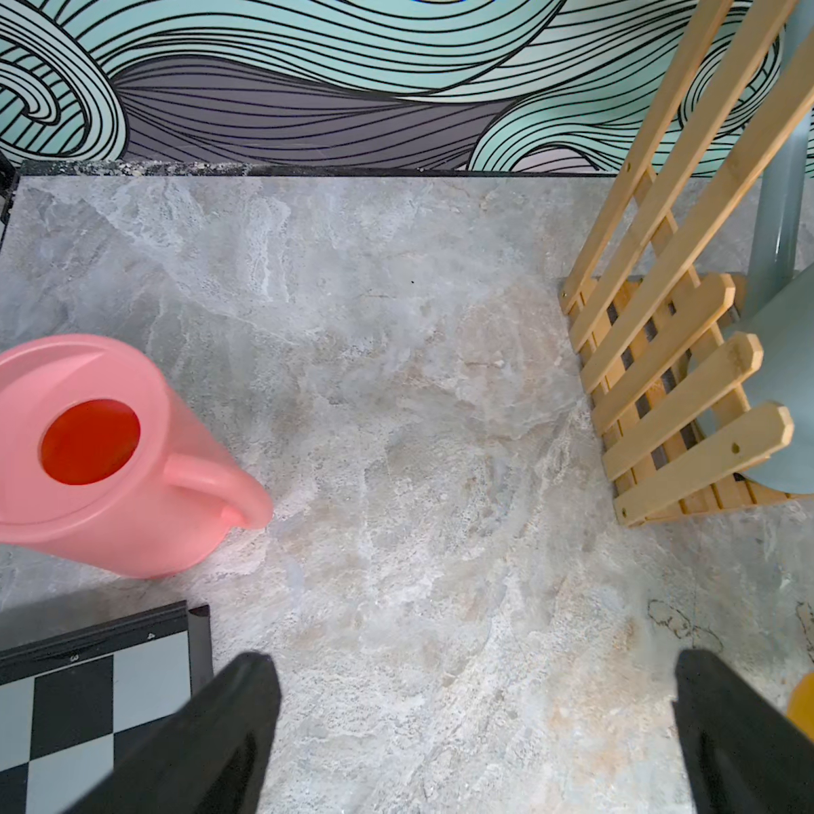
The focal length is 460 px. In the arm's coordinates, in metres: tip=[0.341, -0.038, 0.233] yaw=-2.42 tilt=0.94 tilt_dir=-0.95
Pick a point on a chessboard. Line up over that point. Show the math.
Chessboard: at (1, 733)
Spot straight below the gripper: (428, 664)
Offset right in the image ≈ -0.207 m
Offset up in the image ≈ -0.028 m
Image right, in the arm's axes = (cos(yaw), sin(yaw)) = (cos(-2.42), sin(-2.42)) = (-0.751, -0.661)
Image up, in the arm's axes = (-sin(yaw), cos(yaw)) = (0.661, -0.751)
Move = offset right · image right + offset up · image up = -0.207 · (-0.751, -0.661) + (-0.028) · (0.661, -0.751) = (0.137, 0.158) m
Goal = tip + move = (0.341, -0.038) + (0.137, 0.158) = (0.478, 0.120) m
Distance to move = √(0.137² + 0.158²) = 0.209 m
Lined up to begin with (within 0.02 m)? 0.209 ≥ 0.02, so no
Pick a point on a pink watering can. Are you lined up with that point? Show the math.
Pink watering can: at (69, 462)
Spot straight below the gripper: (428, 664)
Offset right in the image ≈ -0.177 m
Offset up in the image ≈ 0.080 m
Image right, in the arm's axes = (cos(yaw), sin(yaw)) = (cos(-2.42), sin(-2.42)) = (-0.751, -0.661)
Image up, in the arm's axes = (-sin(yaw), cos(yaw)) = (0.661, -0.751)
Move = offset right · image right + offset up · image up = -0.177 · (-0.751, -0.661) + 0.080 · (0.661, -0.751) = (0.186, 0.057) m
Goal = tip + move = (0.341, -0.038) + (0.186, 0.057) = (0.527, 0.019) m
Distance to move = √(0.186² + 0.057²) = 0.195 m
Lined up (within 0.02 m)? 0.195 ≥ 0.02, so no
